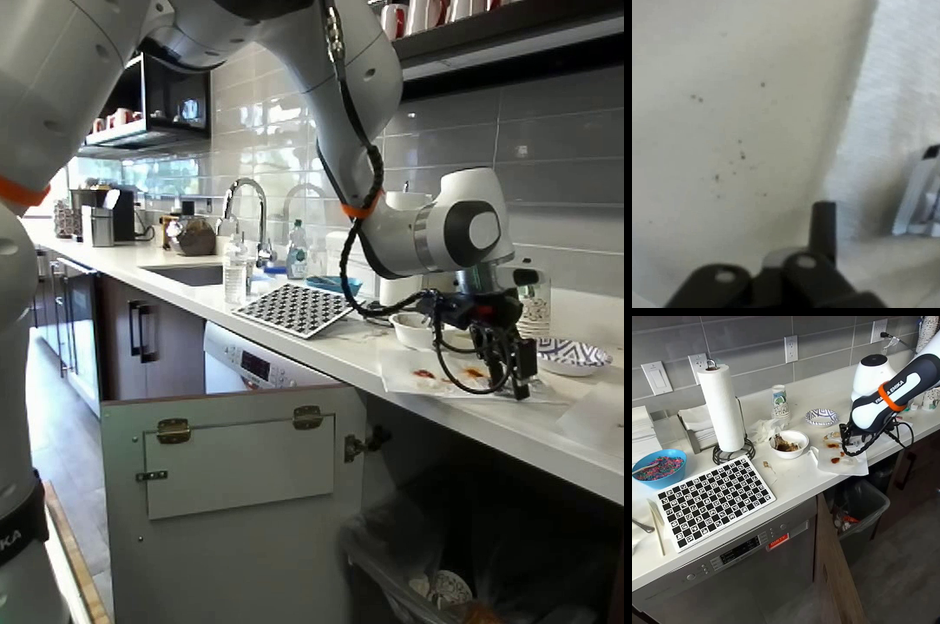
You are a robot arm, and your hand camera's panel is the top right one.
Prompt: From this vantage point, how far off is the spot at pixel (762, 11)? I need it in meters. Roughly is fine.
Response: 0.14 m.

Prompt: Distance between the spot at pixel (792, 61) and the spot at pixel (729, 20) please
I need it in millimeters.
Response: 20 mm.

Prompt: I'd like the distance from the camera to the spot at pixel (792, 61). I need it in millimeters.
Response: 144 mm.

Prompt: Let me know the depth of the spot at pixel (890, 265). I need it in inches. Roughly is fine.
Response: 7 in.

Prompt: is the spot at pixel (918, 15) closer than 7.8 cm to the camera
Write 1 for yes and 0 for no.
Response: 0

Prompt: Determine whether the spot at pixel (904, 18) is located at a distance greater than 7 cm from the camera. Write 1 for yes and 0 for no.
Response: 1

